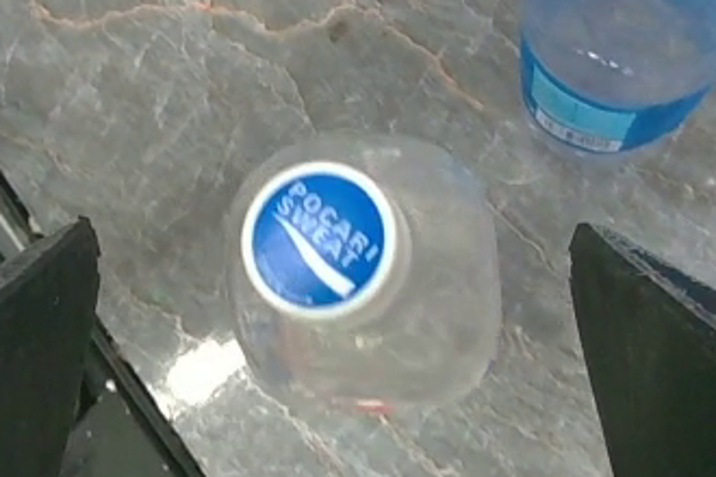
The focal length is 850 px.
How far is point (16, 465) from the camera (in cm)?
11.1
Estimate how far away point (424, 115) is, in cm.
35.9
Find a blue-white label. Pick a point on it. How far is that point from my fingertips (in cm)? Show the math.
Where the fingertips would meet: pixel (334, 248), depth ~ 14.9 cm
Blue-white label: pixel (317, 226), depth ~ 15.4 cm
Ahead = object depth - fingertip depth = 15.4 - 14.9 = 0.5 cm
Right of the fingertips ~ -0.3 cm
Down from the fingertips ~ -0.3 cm
Distance = sqrt(ahead**2 + right**2 + down**2) = sqrt(0.5**2 + (-0.3)**2 + (-0.3)**2) = 0.7 cm
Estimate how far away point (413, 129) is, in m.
0.358
